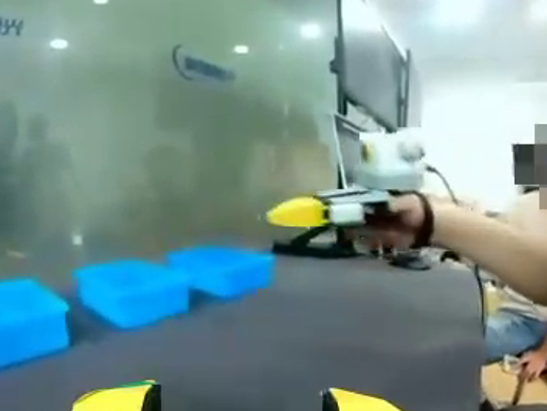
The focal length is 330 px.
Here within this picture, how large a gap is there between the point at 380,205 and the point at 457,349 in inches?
7.52

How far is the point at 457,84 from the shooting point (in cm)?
243.0

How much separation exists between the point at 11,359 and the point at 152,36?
772 mm

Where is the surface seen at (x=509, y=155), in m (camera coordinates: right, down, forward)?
(2.032, -0.502, 2.290)

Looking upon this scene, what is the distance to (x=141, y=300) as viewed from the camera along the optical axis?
0.366 meters

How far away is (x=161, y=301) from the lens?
39.3cm

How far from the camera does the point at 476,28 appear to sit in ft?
7.273

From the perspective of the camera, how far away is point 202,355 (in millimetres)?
304

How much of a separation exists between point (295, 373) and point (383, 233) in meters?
0.196

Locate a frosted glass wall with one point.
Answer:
(81, 93)

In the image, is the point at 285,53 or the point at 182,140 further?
the point at 285,53

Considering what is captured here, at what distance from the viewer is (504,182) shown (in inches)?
90.96

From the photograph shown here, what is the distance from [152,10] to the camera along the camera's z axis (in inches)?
27.98

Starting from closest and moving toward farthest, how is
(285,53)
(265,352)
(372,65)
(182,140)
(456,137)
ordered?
(265,352) → (182,140) → (372,65) → (285,53) → (456,137)

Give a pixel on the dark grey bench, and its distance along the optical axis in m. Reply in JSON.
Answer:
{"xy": [251, 341], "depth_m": 0.342}

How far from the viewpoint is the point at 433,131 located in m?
2.532

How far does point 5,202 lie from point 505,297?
1.518 metres

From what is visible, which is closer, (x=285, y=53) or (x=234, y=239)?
(x=234, y=239)

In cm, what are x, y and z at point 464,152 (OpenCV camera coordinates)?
(161.3, -49.3, 243.7)
